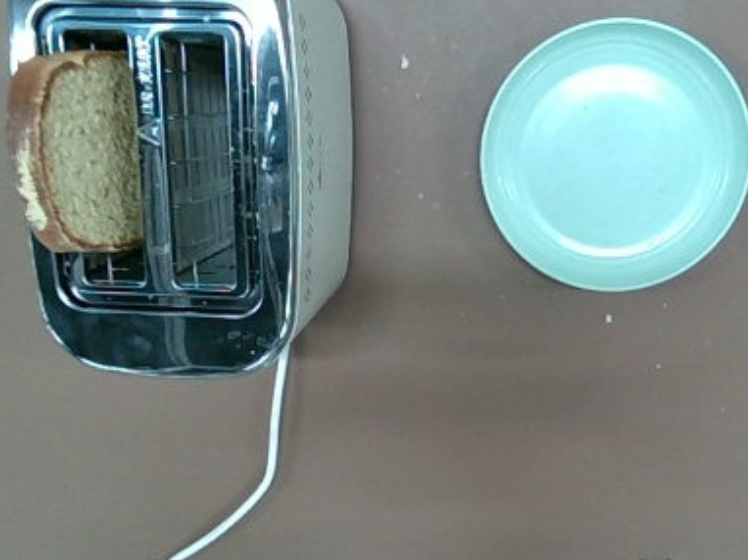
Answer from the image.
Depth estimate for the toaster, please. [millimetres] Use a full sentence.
Seen from the camera, the toaster lies at a depth of 394 mm.
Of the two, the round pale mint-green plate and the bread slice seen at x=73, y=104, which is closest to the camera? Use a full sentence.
Out of the round pale mint-green plate and the bread slice seen at x=73, y=104, closest to the camera is the bread slice.
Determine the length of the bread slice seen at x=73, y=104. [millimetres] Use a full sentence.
The actual length of the bread slice seen at x=73, y=104 is close to 99 mm.
